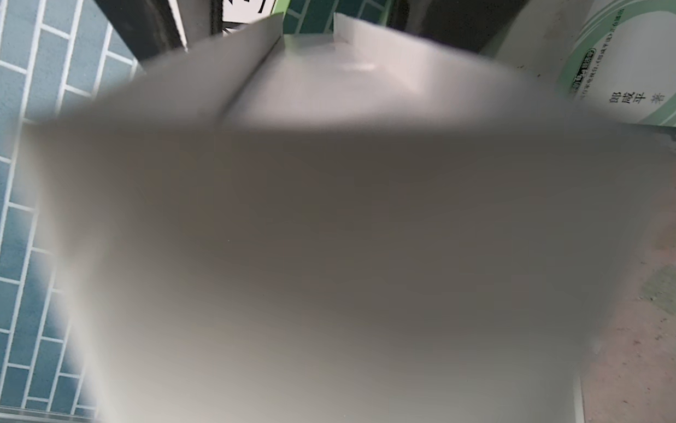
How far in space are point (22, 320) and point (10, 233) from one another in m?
0.15

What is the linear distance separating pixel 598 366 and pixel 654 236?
93 millimetres

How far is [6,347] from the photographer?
59.3cm

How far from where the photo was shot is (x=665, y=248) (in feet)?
0.88

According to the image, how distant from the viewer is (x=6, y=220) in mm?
522

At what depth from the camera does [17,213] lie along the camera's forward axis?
523mm

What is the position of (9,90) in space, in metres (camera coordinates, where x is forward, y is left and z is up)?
(0.463, 0.457, 0.157)

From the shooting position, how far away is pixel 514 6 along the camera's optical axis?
0.236 ft

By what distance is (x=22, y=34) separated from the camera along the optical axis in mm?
444

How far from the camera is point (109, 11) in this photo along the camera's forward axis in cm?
8.1

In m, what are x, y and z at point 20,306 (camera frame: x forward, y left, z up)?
(0.575, 0.536, -0.148)

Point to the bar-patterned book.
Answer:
(334, 262)

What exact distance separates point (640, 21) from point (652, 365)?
0.733 feet

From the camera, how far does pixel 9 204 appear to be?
0.52 metres
